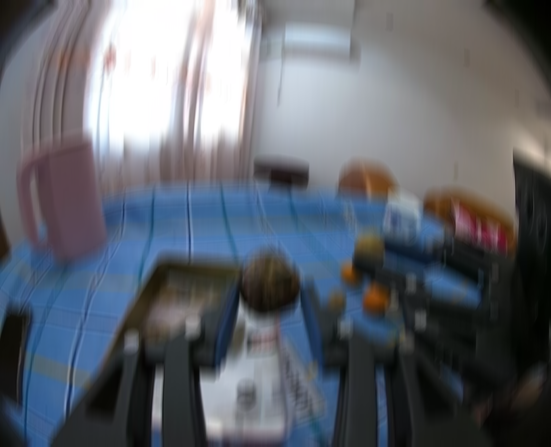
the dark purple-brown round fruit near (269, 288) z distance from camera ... 0.11 m
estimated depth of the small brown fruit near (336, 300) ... 0.25 m
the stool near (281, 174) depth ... 2.08 m
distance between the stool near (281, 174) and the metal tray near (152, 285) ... 1.99 m
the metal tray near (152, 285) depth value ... 0.22 m
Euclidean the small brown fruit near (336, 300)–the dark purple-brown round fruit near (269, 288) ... 0.17 m
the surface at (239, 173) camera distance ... 2.35 m
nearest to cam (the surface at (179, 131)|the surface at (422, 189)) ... The surface at (179, 131)
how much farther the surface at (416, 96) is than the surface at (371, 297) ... 1.48 m
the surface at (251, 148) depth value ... 2.55 m
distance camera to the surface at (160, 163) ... 1.23 m
